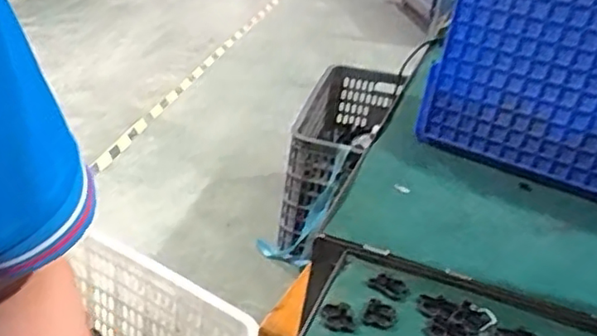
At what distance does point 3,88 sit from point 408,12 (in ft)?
8.11

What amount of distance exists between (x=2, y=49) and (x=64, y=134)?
0.06 m

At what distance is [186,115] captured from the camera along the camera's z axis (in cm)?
226.7

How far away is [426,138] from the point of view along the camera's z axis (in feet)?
2.66

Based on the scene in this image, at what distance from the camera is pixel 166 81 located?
2330 mm

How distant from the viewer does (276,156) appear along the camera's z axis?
212.6 centimetres

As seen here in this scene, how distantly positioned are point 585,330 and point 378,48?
2307mm

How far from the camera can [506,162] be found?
757 mm

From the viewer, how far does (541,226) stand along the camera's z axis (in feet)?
2.21

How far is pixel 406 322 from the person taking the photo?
1.700 ft

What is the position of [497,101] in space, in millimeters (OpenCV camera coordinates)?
(206, -68, 722)

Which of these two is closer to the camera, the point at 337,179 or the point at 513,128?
the point at 513,128

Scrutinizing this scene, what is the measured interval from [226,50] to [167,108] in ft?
1.31

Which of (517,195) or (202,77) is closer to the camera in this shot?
(517,195)

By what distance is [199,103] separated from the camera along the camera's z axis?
233.4 centimetres

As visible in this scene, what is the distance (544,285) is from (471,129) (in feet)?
0.74

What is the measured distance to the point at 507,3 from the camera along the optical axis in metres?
0.64

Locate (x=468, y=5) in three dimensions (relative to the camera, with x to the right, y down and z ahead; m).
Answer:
(0.163, -0.157, 0.675)

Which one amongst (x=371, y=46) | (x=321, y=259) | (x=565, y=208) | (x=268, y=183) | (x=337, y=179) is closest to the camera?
(x=321, y=259)

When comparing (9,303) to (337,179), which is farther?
(337,179)

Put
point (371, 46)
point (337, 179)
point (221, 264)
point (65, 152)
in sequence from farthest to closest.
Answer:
1. point (371, 46)
2. point (221, 264)
3. point (337, 179)
4. point (65, 152)

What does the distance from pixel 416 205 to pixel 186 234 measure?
4.143 ft

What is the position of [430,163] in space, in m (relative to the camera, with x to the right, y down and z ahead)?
(0.155, -0.003, 0.795)
